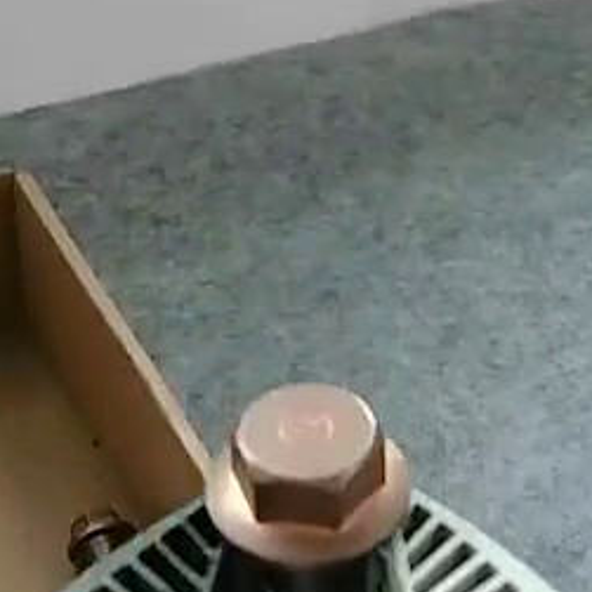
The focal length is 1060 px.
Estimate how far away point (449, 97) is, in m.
0.53
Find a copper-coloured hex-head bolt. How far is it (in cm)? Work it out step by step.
Pixel: (312, 487)
Opposite edges: (242, 547), (373, 416)
Size in pixels = √((373 − 242)² + (547 − 416)²) = 185 px
True size ≈ 1.9 cm
Distance = focal length × true size ÷ size in pixels = 1060 × 1.9 ÷ 185 = 10.9 cm
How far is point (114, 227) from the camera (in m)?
0.42
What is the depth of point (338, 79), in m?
0.52
